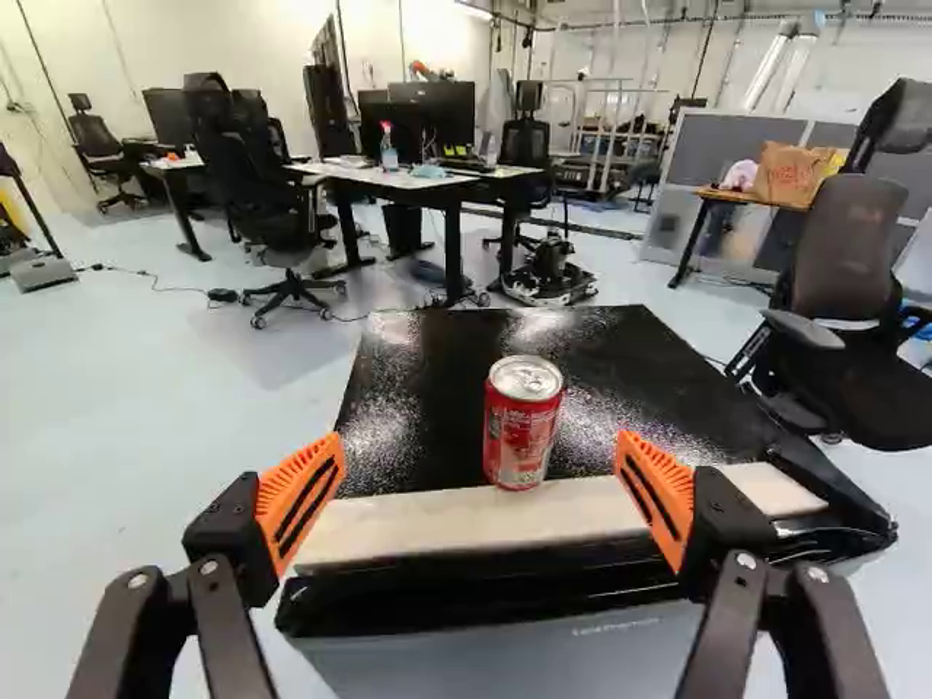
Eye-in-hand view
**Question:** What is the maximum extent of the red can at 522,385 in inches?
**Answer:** I'd say 4.4 inches.

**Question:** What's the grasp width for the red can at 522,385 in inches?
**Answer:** I'd say 2.1 inches.

